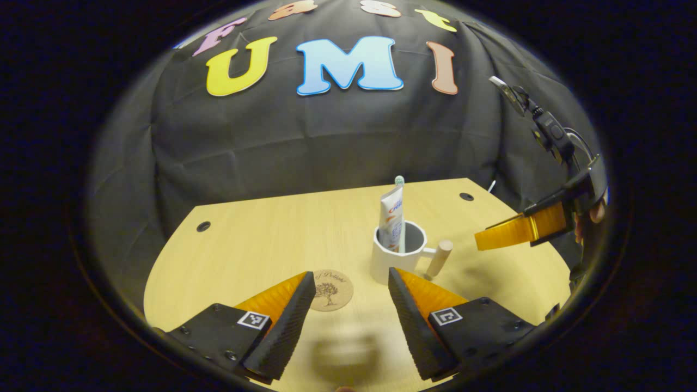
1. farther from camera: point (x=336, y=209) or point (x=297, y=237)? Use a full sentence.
For point (x=336, y=209) versus point (x=297, y=237), the deeper object is point (x=336, y=209).
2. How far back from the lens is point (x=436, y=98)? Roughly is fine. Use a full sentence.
The camera sees point (x=436, y=98) at a depth of 0.55 m.
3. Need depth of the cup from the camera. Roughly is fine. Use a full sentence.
The depth of the cup is 0.22 m.
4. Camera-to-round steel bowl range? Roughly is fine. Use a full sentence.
I can't spot any round steel bowl.
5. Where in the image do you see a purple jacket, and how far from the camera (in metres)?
The camera can't see the purple jacket from here.
